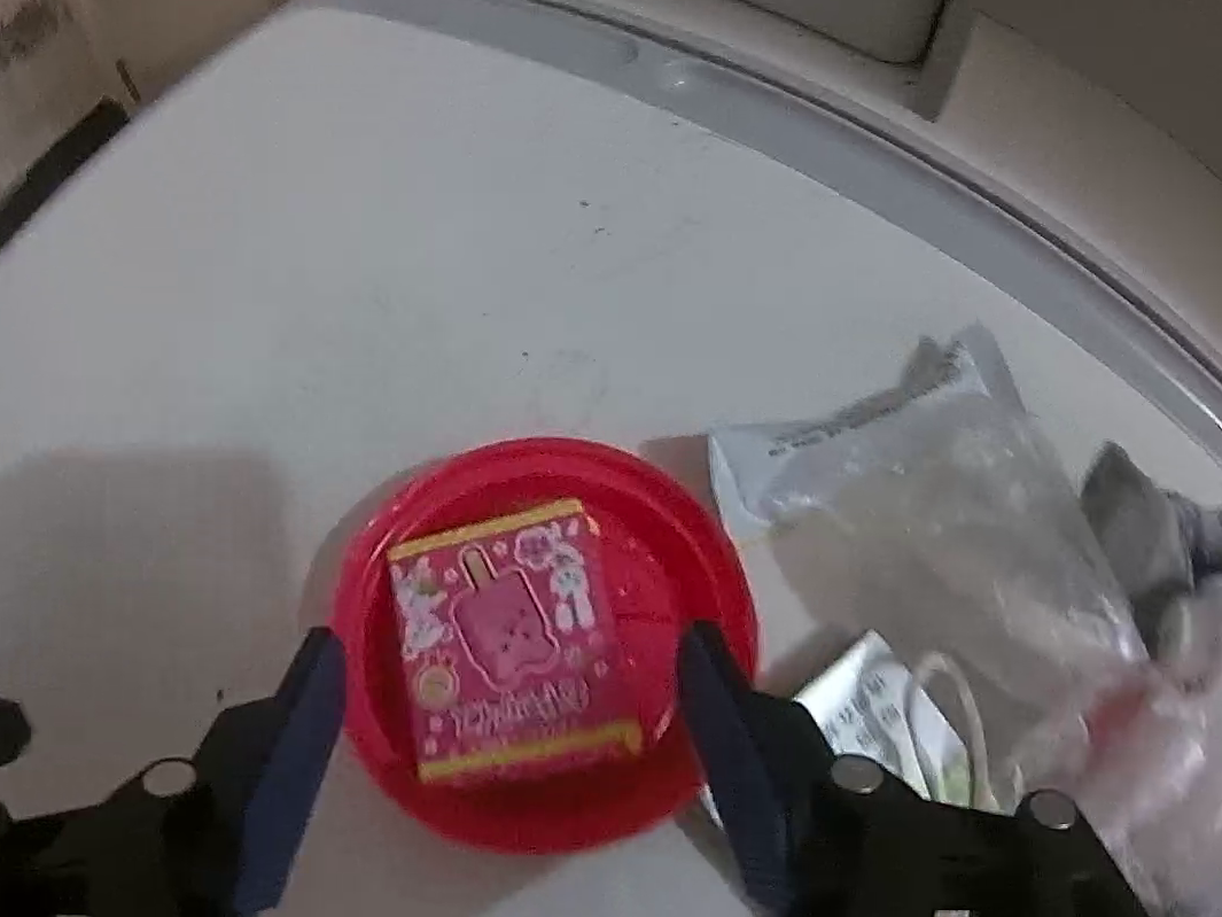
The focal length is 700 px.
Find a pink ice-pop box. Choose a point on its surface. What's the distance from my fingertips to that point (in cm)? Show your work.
Where the fingertips would meet: pixel (516, 666), depth ≈ 12.9 cm
Pink ice-pop box: pixel (511, 661), depth ≈ 13.2 cm
Forward = object depth − fingertip depth = 13.2 − 12.9 = 0.3 cm
Right of the fingertips ≈ -0.1 cm
Down from the fingertips ≈ 0.0 cm
Total distance = √(forward² + right² + down²) = √(0.3² + (-0.1)² + 0.0²) = 0.3 cm
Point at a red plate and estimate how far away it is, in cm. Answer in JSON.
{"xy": [670, 564], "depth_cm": 14.8}
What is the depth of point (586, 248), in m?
0.199
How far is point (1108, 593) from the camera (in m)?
0.107
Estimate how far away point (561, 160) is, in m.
0.215
